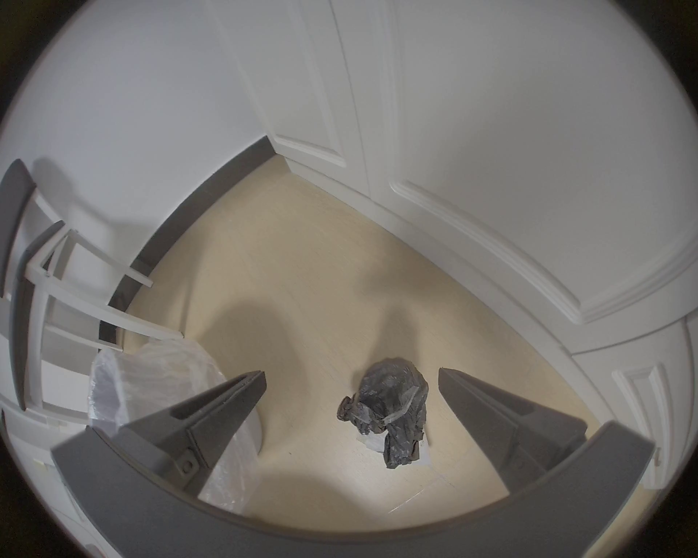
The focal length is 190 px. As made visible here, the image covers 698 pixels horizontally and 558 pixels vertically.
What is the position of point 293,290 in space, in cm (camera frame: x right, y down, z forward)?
(-11.4, 2.0, 37.7)

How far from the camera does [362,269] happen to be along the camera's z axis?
0.37 meters

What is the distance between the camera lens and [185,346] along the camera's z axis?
19.1cm

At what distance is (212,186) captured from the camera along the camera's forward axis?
22.46 inches

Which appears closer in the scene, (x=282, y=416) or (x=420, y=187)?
(x=420, y=187)

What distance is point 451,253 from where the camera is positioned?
0.884ft

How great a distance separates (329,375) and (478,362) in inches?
9.78

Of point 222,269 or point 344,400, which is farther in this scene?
point 222,269

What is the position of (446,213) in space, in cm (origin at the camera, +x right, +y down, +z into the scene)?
(12.1, -8.3, 21.2)

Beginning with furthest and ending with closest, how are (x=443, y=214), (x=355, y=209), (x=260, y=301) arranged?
(x=355, y=209)
(x=260, y=301)
(x=443, y=214)

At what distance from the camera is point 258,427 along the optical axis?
0.855ft

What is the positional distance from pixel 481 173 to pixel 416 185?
3.67 inches

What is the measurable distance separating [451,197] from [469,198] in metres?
0.02

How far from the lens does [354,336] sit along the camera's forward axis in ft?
1.04

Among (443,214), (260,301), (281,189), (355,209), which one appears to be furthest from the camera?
(281,189)

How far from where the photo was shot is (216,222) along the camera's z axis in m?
0.55

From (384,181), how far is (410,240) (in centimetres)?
12.9

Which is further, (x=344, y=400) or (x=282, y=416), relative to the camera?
(x=282, y=416)

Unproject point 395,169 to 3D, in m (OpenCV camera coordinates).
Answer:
(0.060, -0.144, 0.221)

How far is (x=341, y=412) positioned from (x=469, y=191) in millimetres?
298

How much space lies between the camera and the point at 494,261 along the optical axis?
19.4 centimetres

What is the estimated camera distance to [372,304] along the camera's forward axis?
333mm
